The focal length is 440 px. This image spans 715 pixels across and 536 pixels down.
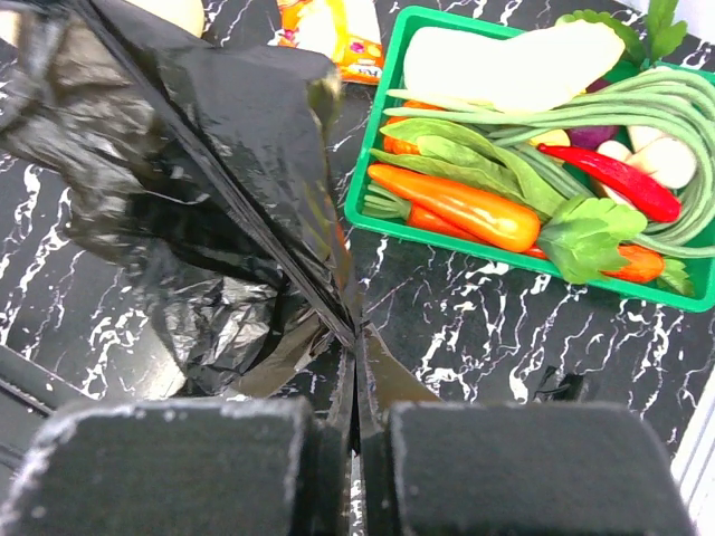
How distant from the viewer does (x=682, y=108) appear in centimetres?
41.1

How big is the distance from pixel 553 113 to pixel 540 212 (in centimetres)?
9.5

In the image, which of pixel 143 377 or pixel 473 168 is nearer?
pixel 473 168

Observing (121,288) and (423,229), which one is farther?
(121,288)

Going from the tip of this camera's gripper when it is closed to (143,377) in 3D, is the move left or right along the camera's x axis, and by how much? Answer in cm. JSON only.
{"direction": "left", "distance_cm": 24.1}

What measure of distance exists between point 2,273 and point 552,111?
62.3 centimetres

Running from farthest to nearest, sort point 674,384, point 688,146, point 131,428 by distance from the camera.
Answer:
point 674,384 → point 688,146 → point 131,428

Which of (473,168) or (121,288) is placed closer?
(473,168)

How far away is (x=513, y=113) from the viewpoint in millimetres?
427

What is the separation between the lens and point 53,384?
0.488m

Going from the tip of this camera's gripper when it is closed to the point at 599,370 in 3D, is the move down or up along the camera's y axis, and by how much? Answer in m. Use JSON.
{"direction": "down", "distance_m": 0.087}

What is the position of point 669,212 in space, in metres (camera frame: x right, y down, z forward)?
(0.315, -0.061, 0.443)

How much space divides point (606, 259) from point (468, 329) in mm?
154

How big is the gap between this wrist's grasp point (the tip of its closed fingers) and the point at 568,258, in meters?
0.343

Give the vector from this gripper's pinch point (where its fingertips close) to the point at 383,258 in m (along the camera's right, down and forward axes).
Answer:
(0.026, -0.035, 0.344)

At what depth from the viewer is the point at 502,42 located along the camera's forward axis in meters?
0.445

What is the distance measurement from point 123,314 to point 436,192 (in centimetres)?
37.0

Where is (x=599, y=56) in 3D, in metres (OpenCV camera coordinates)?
(0.212, -0.193, 0.386)

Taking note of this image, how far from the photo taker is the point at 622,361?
0.473m

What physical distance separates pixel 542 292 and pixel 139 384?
18.09 inches

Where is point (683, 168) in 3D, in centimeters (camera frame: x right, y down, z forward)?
(32.7, -10.6, 44.0)

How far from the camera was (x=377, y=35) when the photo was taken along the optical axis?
0.505 meters

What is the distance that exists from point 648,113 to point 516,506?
494mm

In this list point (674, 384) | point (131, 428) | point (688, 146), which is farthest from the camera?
point (674, 384)

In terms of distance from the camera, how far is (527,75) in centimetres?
41.6

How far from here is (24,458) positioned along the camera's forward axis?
3.1 centimetres

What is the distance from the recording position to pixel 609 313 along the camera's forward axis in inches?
18.89
